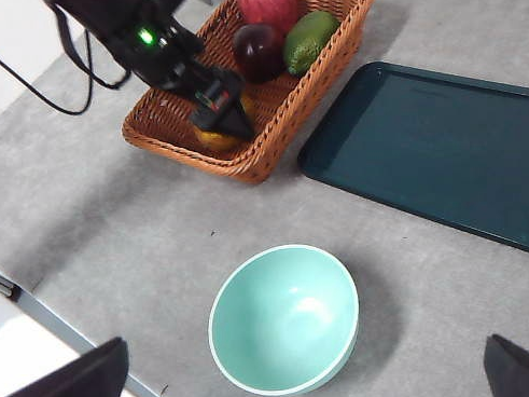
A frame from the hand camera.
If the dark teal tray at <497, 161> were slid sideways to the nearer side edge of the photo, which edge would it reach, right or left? right
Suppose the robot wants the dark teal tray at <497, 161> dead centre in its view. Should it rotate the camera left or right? right
